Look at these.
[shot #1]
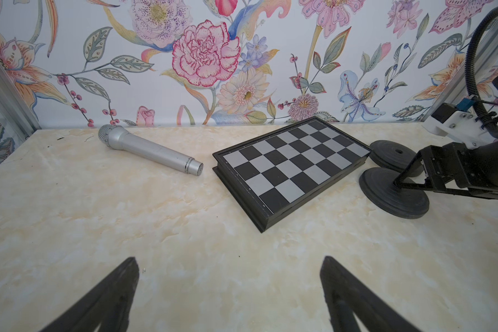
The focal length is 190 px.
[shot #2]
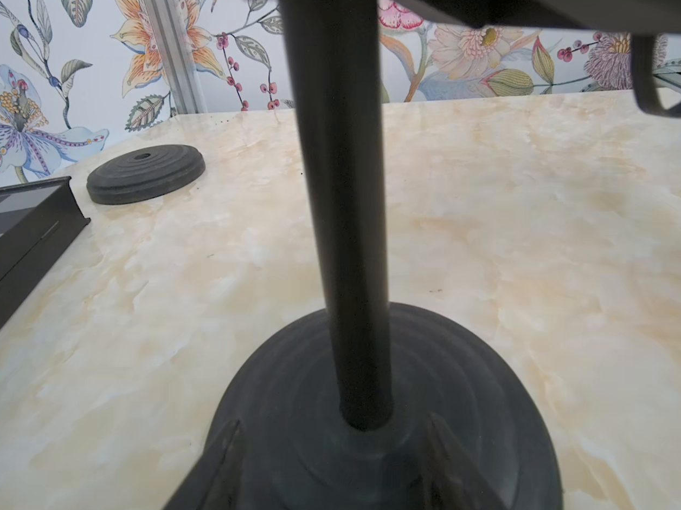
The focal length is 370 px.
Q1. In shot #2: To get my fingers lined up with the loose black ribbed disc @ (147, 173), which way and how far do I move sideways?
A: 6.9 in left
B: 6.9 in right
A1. A

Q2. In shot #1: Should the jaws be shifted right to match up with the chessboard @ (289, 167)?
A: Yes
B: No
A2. A

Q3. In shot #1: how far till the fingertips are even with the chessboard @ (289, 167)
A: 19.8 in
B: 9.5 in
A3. B

